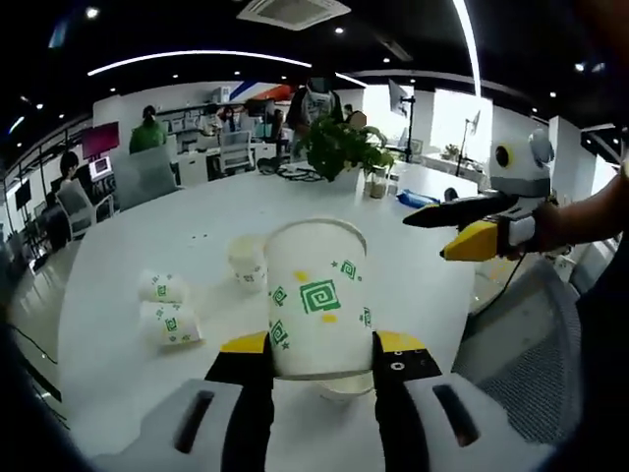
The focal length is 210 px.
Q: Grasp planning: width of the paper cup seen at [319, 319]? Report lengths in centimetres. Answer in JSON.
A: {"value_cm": 4.7}
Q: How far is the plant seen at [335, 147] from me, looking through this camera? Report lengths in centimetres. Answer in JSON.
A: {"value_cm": 68.0}
